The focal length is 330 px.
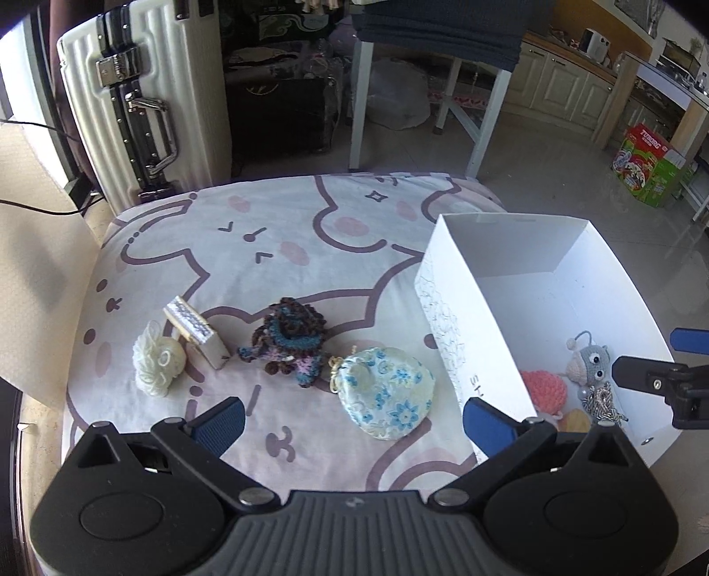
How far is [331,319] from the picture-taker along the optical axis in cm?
37.9

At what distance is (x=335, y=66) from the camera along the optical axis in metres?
0.783

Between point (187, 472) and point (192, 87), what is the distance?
1.741ft

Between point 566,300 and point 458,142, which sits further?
point 458,142

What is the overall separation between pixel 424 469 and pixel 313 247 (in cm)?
30.9

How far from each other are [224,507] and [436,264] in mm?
319

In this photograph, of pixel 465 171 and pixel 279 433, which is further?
pixel 465 171

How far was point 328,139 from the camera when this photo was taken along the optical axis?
0.852 meters

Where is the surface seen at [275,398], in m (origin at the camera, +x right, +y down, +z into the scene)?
(-0.079, 0.076, 0.322)

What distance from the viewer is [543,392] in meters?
0.304

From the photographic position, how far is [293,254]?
1.405 feet

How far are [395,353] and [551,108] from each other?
193.5cm

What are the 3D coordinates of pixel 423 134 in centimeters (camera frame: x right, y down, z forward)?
(25.3, -67.6, 103.2)

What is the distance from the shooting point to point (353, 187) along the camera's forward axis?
0.513 metres

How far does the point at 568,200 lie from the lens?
3.060 ft

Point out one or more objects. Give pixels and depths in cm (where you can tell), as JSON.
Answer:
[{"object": "beige board", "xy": [40, 274]}, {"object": "cream yarn puff", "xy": [156, 361], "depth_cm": 28.8}, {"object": "small tilted card box", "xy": [196, 331], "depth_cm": 29.7}, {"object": "silvery tassel", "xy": [600, 400], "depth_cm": 31.1}, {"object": "pink cartoon cloth", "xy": [274, 221], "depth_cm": 46.1}, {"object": "grey crochet toy", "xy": [591, 361], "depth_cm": 32.6}]

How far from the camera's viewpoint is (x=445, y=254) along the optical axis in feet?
1.027

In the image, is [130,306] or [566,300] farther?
[566,300]
